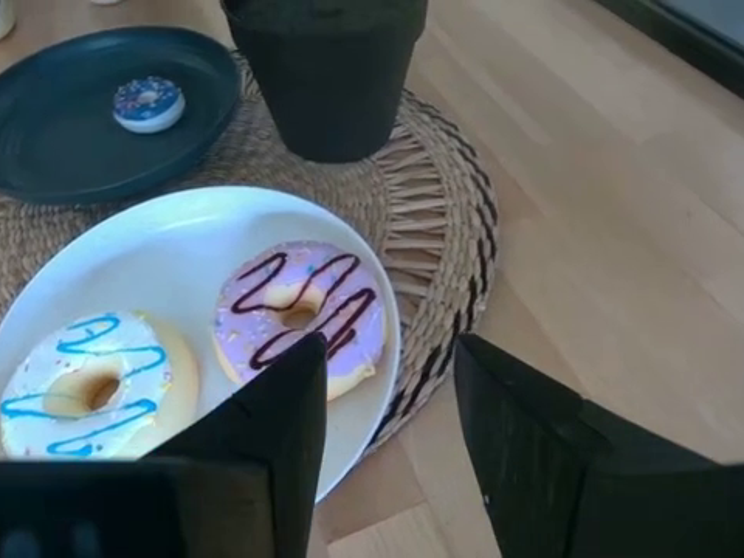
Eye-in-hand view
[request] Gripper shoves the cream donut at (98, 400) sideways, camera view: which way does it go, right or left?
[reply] left
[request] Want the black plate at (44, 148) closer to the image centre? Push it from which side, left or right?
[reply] left
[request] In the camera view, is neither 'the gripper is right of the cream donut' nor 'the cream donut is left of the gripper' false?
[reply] yes
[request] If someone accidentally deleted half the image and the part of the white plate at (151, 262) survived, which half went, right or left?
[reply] right
